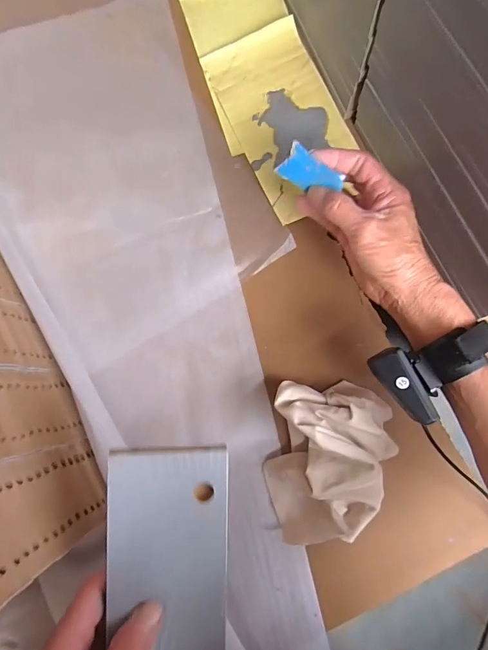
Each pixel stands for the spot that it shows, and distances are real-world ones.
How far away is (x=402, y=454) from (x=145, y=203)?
408 mm

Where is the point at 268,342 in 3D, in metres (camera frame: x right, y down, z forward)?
(0.027, 0.019, 0.438)

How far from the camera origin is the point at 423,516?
1.329 ft

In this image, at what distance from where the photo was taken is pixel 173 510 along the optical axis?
269 mm

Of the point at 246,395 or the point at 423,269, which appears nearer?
the point at 423,269

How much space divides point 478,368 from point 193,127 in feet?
1.328

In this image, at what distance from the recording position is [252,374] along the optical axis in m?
0.433

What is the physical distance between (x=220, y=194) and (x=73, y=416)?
29.8cm

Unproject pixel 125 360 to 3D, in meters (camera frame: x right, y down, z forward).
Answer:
(-0.133, 0.040, 0.440)

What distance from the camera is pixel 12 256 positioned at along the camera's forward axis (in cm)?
43.9

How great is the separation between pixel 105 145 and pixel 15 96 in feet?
0.419

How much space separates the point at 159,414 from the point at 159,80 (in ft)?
1.347

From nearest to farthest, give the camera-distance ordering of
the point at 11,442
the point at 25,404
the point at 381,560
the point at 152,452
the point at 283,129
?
the point at 152,452, the point at 11,442, the point at 25,404, the point at 381,560, the point at 283,129

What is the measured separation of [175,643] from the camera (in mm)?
268

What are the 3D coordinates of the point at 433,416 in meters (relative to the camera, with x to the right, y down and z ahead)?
(0.161, 0.078, 0.331)

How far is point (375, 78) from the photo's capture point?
1.250 ft

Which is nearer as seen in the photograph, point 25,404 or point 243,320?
point 25,404

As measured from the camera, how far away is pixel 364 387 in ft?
1.373

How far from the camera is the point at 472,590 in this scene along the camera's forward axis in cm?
49.9

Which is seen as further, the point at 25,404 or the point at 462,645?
the point at 462,645

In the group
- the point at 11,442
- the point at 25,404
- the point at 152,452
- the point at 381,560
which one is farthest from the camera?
the point at 381,560

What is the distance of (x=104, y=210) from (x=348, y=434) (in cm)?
37.7

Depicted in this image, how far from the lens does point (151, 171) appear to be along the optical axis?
47.8cm
